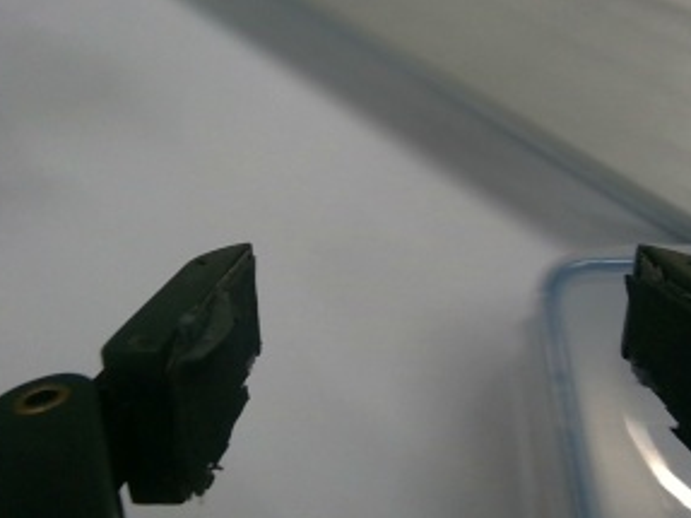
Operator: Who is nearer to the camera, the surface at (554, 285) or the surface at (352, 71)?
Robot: the surface at (554, 285)
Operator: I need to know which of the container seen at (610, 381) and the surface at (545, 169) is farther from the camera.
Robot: the surface at (545, 169)
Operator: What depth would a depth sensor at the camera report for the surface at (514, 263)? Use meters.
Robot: around 0.239 meters
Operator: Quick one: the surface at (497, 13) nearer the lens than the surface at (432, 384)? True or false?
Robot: false
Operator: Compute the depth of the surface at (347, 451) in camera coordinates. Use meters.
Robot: around 0.211 meters
